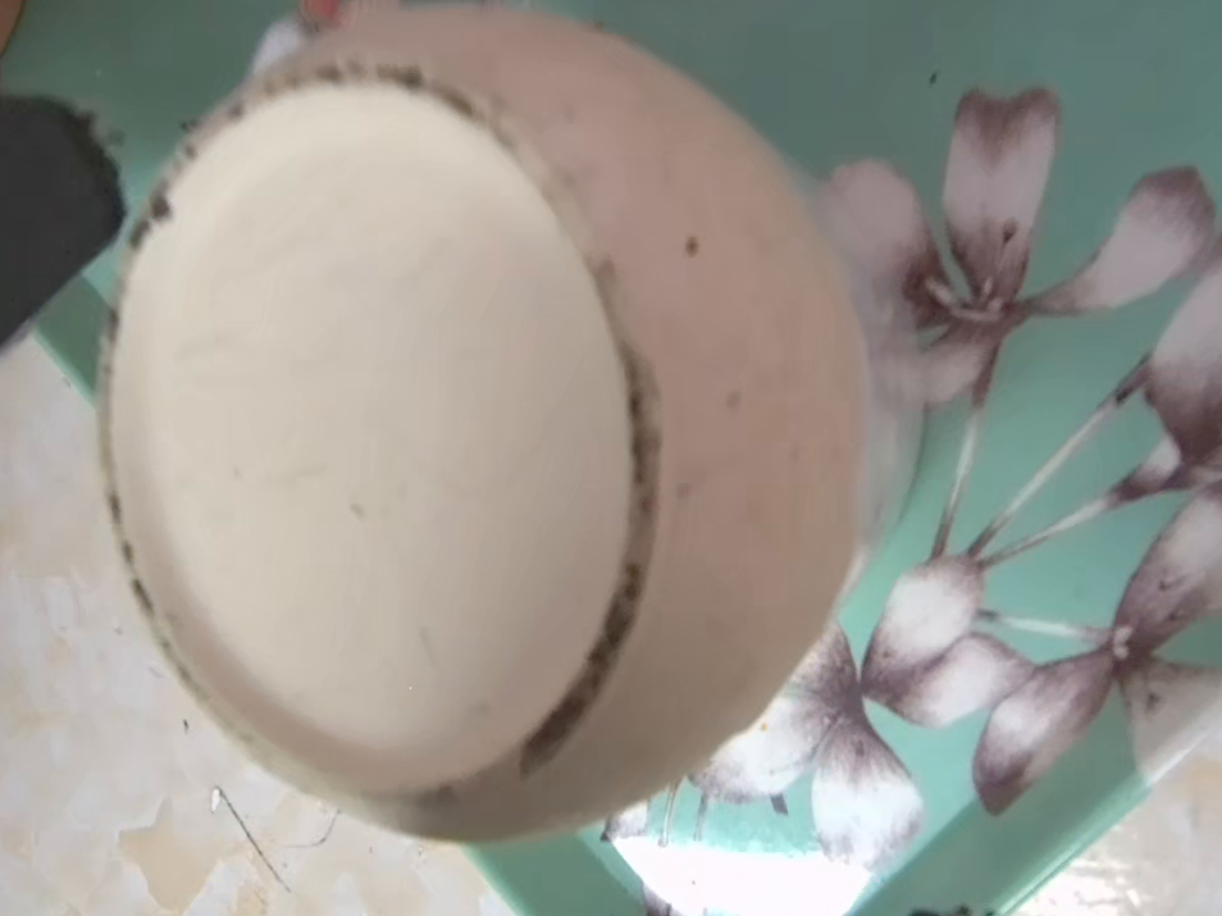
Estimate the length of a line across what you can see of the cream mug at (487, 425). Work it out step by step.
Physical size ≈ 7.2 cm
Edge pixels: (300, 50), (666, 783)
Apparent size = √((666 - 300)² + (783 - 50)²) = 819 px
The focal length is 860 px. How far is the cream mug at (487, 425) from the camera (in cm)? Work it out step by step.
Distance from the camera = focal length × physical size / apparent size = 860 × 7.2 / 819 = 7.6 cm
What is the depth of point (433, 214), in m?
0.076
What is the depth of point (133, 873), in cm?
26.3
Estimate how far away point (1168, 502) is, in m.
0.136
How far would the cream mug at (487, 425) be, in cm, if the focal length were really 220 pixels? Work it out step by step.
Distance from the camera = focal length × physical size / apparent size = 220 × 7.2 / 819 = 1.9 cm
